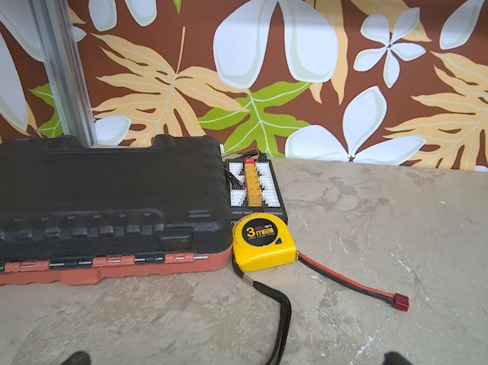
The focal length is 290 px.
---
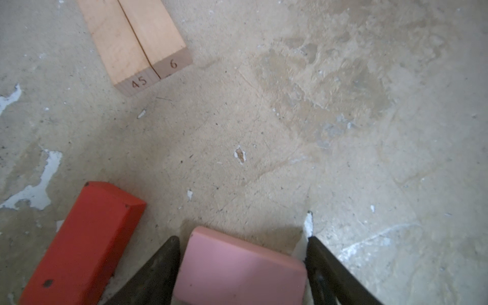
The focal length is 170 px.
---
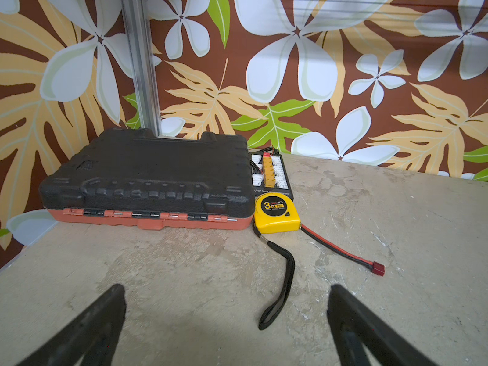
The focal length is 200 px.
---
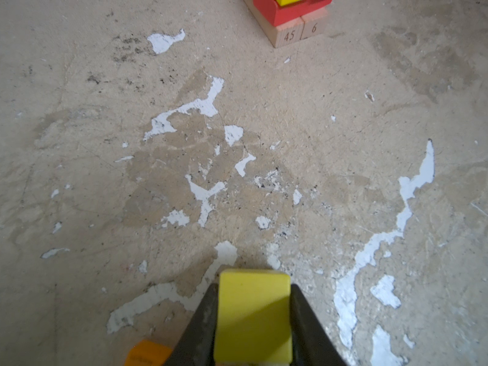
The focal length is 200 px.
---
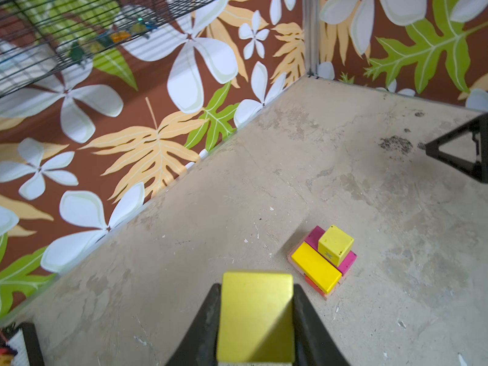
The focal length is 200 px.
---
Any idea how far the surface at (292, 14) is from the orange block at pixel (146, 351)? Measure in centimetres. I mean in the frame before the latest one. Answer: roughly 21.7 cm
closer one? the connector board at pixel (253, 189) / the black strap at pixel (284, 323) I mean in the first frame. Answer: the black strap
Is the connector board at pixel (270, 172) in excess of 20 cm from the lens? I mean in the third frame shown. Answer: yep
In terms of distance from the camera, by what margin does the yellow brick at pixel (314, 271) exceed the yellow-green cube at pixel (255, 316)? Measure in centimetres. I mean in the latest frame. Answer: roughly 17.0 cm
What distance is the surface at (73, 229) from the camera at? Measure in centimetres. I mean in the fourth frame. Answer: roughly 12.1 cm
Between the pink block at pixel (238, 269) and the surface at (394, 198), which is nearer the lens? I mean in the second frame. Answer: the pink block at pixel (238, 269)
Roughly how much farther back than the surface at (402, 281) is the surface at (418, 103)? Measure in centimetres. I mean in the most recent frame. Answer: roughly 18.2 cm
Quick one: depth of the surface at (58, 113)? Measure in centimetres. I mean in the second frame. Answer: roughly 11.4 cm
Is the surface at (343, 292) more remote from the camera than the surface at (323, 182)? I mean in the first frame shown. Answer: nope
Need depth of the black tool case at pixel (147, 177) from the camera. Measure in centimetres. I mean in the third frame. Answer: roughly 25.4 cm
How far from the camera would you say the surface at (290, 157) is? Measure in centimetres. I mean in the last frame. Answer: roughly 44.2 cm
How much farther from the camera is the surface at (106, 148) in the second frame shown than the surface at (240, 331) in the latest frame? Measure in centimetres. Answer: 2.8 cm
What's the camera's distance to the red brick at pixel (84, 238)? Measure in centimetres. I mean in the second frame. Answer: roughly 8.8 cm
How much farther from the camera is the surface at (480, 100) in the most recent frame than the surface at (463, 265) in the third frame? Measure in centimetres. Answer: 14.4 cm
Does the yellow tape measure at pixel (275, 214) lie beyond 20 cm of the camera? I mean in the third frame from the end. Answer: yep
